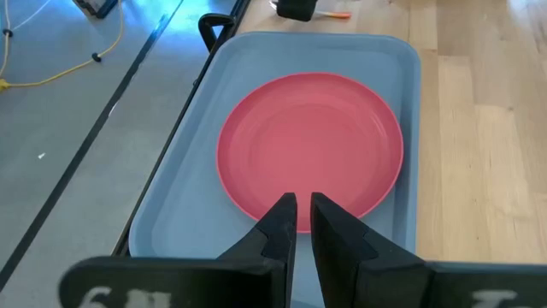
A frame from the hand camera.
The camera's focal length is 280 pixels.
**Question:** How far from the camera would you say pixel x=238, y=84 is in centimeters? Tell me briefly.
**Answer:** Along the camera's viewing axis, pixel x=238, y=84 is 51.7 cm out.

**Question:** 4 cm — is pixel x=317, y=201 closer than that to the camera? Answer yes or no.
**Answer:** no

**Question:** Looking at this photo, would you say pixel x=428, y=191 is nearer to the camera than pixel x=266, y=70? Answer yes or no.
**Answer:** yes

